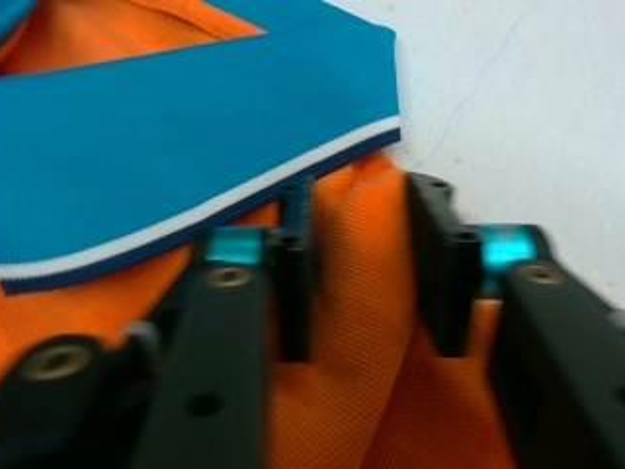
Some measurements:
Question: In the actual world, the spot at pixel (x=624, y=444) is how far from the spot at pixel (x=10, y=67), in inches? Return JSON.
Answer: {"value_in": 8.7}

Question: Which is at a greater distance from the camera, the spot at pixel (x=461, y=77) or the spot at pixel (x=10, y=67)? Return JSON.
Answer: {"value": "spot at pixel (x=10, y=67)"}

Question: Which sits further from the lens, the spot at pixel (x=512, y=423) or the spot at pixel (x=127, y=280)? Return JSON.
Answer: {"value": "spot at pixel (x=127, y=280)"}

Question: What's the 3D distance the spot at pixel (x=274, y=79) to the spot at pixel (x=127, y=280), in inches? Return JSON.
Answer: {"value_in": 3.0}

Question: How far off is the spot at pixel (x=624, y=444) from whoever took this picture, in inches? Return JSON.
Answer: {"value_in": 1.7}

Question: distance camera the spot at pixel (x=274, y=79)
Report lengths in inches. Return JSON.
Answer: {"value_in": 5.3}

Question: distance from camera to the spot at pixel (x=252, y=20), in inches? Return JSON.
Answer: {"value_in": 6.4}

